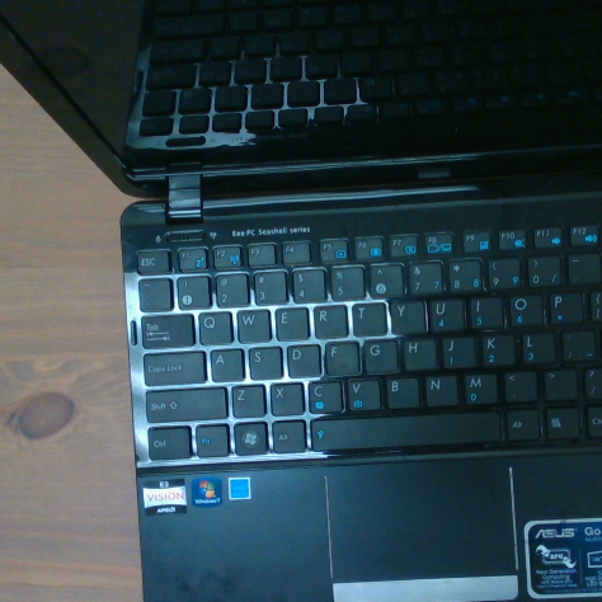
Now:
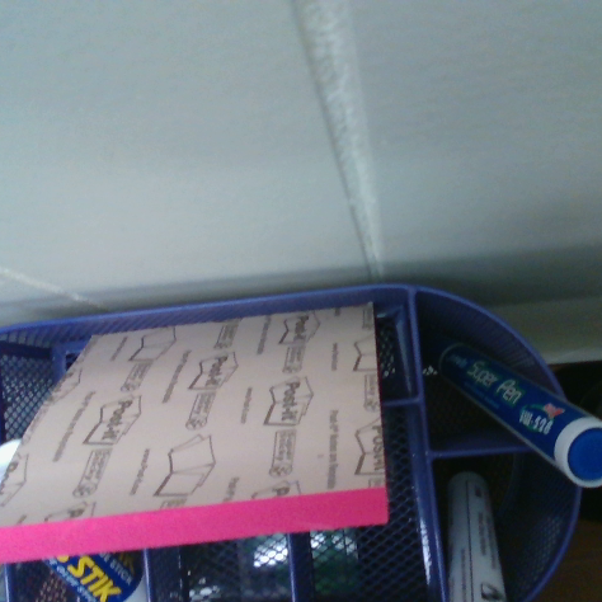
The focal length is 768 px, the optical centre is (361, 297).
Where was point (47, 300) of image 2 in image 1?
out of view
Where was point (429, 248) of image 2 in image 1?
out of view
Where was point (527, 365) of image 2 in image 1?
out of view
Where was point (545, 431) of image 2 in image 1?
out of view
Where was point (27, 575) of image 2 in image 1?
out of view
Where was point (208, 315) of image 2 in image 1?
out of view
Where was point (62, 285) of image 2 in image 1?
out of view
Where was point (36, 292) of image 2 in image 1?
out of view
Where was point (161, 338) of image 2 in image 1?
out of view
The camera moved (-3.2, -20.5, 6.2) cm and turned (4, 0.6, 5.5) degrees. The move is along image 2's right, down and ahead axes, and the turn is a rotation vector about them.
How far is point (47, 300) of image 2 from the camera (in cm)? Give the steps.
Same point in image 1: out of view, so can't triangulate
Depth by eye ≈ 24.3 cm
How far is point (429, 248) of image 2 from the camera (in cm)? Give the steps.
Same point in image 1: out of view, so can't triangulate
Depth by eye ≈ 22.4 cm
